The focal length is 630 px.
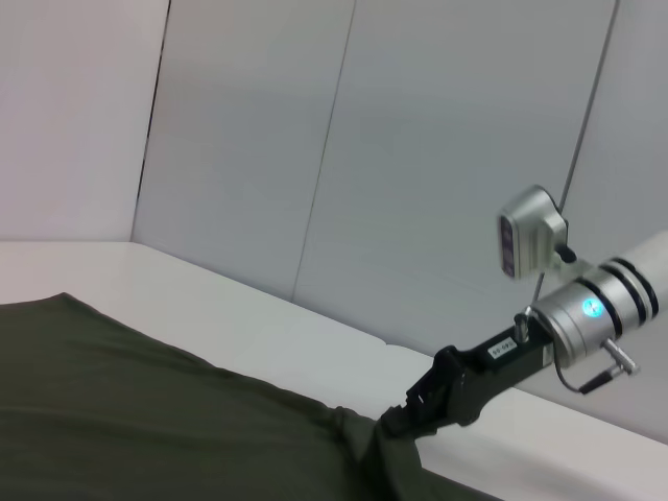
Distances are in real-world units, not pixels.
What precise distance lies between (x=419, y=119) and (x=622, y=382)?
1.465ft

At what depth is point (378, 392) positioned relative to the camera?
73.9 centimetres

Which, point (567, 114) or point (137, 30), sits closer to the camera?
point (567, 114)

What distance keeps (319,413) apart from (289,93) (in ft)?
1.954

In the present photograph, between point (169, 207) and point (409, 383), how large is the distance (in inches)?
23.84

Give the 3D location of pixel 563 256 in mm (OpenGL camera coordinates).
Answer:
(207, -1, -561)

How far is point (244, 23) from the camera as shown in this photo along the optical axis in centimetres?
107.9

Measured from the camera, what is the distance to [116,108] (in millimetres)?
1118

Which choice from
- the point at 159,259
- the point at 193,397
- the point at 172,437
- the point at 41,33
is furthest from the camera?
the point at 159,259

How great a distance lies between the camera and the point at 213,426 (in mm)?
561

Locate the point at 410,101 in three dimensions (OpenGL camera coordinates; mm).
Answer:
(122, 225, -934)

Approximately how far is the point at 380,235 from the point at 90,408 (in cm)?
53.4

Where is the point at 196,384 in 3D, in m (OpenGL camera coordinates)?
(-0.131, -0.131, -0.641)

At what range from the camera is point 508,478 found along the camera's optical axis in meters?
0.592

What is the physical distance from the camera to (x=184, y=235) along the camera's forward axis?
116.7cm

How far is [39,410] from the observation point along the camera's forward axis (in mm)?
523

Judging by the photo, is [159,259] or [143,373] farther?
[159,259]

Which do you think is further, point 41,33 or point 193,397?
point 41,33

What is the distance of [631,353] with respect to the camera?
799 millimetres

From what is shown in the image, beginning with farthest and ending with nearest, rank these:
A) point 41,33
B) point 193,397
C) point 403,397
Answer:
point 41,33
point 403,397
point 193,397

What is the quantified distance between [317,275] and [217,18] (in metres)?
0.481

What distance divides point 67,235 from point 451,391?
0.826 m

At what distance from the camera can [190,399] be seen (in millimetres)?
606
